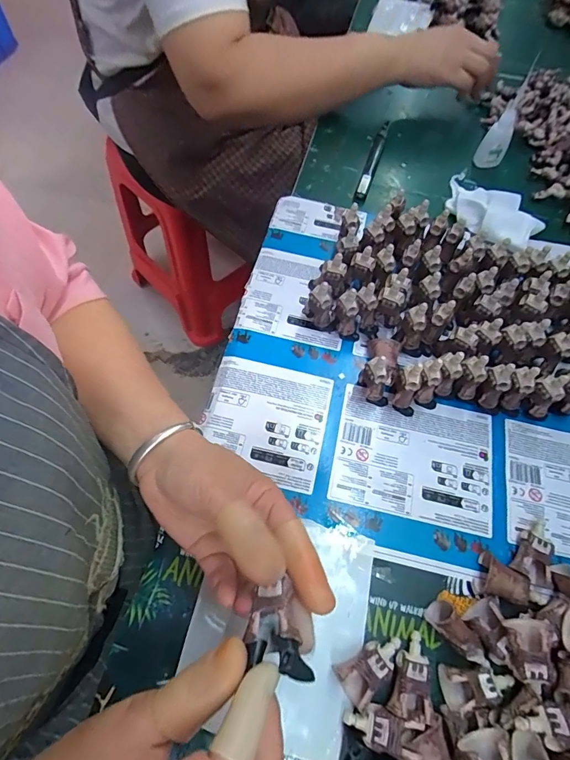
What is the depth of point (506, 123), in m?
0.489
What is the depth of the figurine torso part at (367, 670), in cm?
27.9
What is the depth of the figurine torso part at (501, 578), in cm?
30.5
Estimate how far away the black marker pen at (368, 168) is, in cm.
53.5
